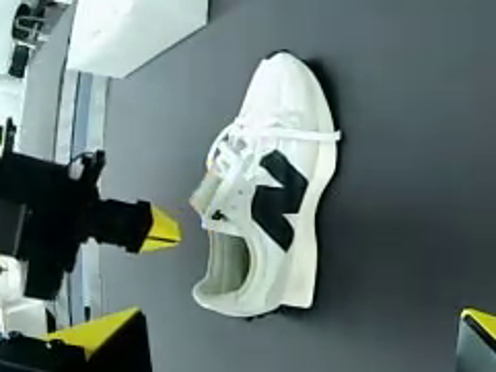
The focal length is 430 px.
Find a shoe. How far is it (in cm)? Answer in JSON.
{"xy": [270, 163], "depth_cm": 43.6}
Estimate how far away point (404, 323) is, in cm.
38.2
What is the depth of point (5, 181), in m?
0.275
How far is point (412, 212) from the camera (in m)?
0.389
